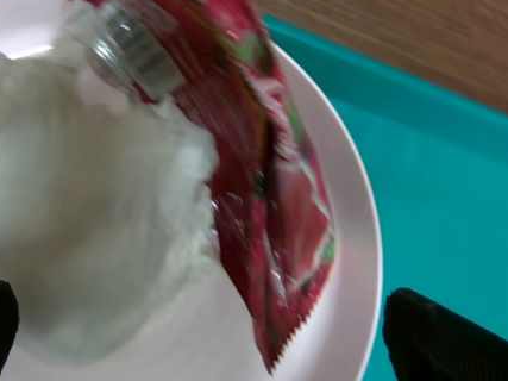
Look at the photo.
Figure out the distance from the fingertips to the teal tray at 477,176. 14.6 cm, roughly.
